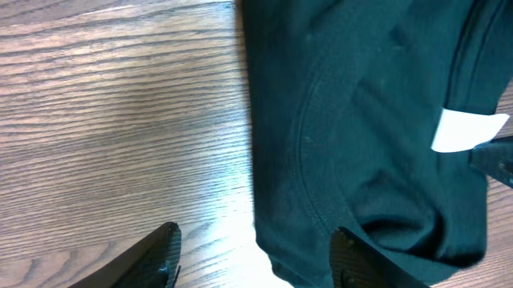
**Question:** Fingers closer to the tag or the black fabric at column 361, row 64? Format: JSON
**Answer:** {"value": "black fabric"}

